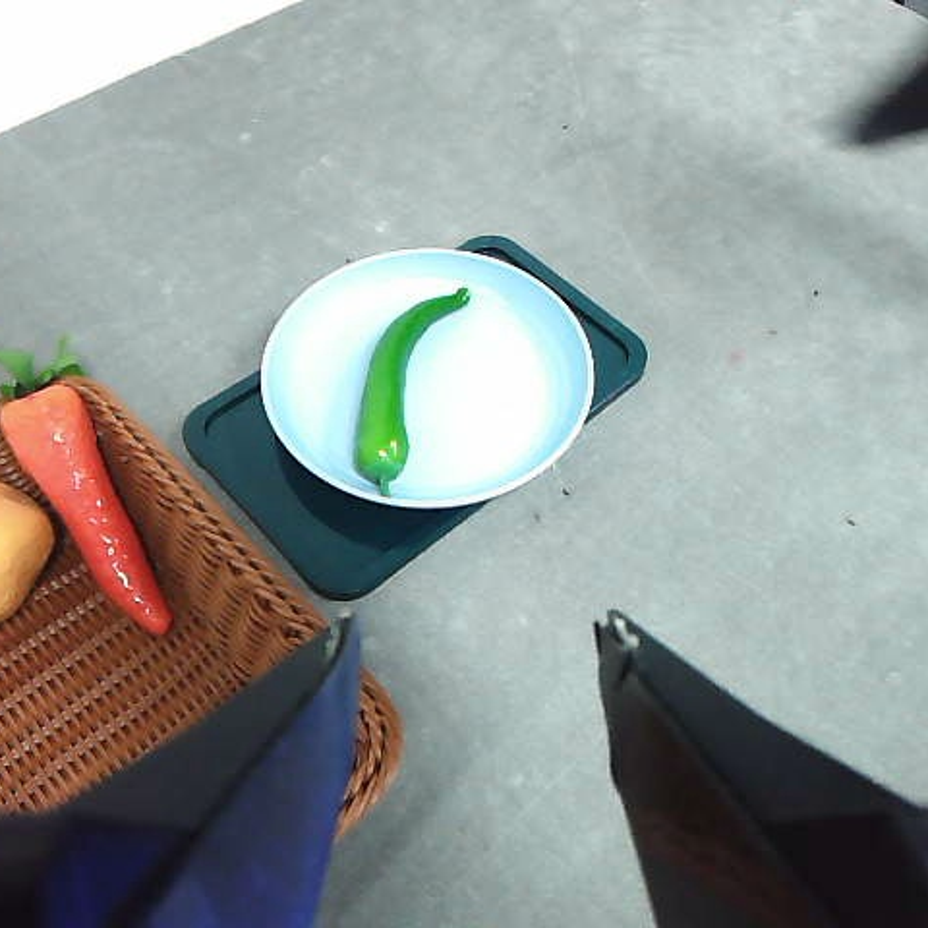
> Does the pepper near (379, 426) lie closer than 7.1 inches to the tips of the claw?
nope
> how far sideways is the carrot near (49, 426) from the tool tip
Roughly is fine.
Close to 9 inches to the left.
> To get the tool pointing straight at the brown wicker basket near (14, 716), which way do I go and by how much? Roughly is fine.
I'd say 9 inches to the left and 8 inches down.
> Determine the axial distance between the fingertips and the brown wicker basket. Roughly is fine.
The brown wicker basket is 10 inches ahead.
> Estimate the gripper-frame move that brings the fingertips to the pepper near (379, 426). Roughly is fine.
Using the gripper's own axes, the move from the fingertips to the pepper near (379, 426) is 2 inches to the left, 3 inches down and 14 inches forward.
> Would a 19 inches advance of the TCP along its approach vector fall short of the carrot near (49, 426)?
nope
